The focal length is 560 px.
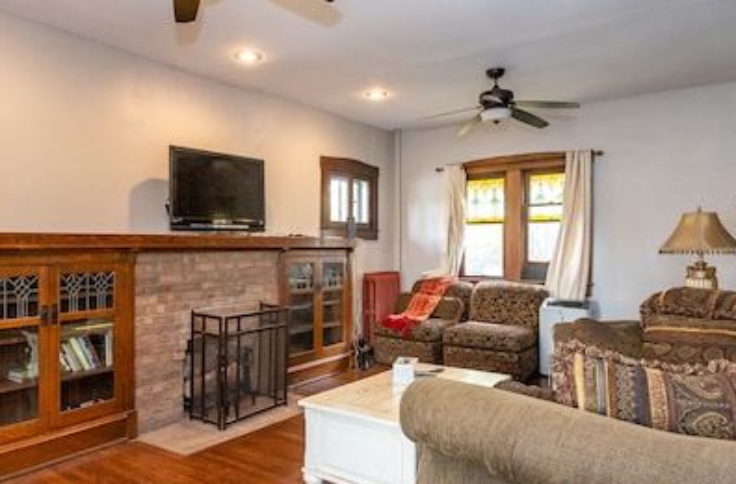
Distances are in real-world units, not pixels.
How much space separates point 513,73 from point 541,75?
9.7 inches

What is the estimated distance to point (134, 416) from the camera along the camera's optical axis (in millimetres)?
3440

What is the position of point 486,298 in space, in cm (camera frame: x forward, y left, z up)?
(570, -114, -56)

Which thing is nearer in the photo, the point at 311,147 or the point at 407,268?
the point at 311,147

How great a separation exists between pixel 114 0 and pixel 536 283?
455cm

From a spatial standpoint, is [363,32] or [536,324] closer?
[363,32]

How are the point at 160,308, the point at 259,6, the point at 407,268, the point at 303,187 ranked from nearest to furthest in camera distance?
the point at 259,6
the point at 160,308
the point at 303,187
the point at 407,268

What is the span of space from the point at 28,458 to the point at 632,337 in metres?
3.47

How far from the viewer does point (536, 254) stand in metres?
5.99

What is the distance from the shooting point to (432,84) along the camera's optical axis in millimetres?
4788

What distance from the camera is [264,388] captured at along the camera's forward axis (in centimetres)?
427

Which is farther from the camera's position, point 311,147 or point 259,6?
point 311,147

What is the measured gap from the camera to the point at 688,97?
5.19m

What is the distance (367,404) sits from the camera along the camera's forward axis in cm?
283

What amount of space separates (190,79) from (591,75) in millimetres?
3165

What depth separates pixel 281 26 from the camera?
3443mm

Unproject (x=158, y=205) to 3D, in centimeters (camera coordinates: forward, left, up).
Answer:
(398, 153, 27)

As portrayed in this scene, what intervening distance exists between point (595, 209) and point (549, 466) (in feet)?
15.0

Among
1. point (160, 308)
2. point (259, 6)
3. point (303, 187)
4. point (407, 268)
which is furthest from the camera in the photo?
point (407, 268)

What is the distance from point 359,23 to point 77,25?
1.72 meters

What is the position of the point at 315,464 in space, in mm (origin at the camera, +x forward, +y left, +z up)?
(2845, 277, -1125)

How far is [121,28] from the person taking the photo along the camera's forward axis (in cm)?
336

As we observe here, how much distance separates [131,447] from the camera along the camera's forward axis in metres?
3.29
